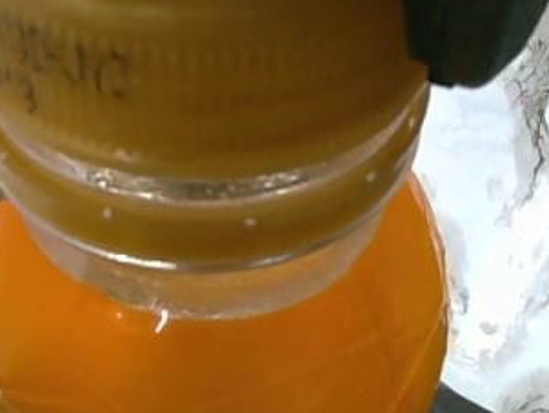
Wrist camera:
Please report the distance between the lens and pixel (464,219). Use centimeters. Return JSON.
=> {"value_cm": 28.3}
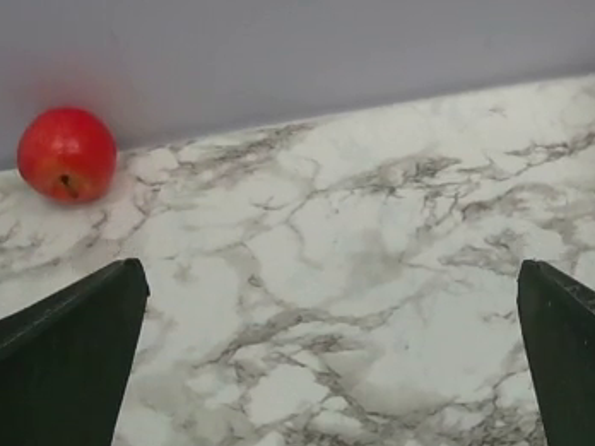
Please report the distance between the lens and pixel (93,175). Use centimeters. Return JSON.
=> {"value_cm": 58.2}
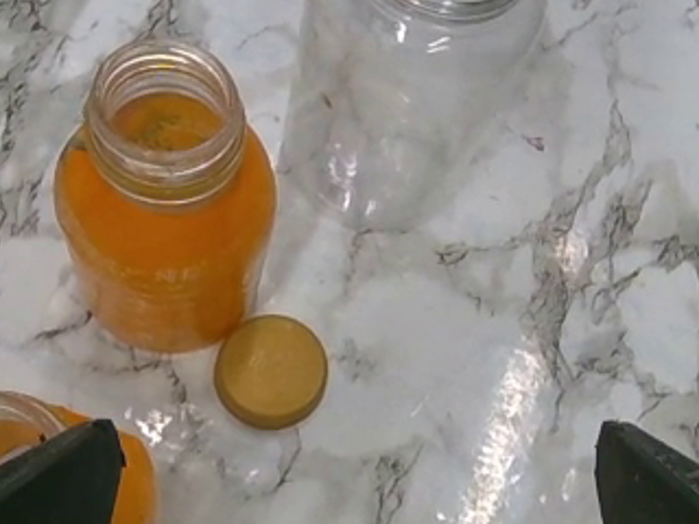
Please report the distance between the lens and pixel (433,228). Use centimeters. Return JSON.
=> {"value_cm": 34.6}
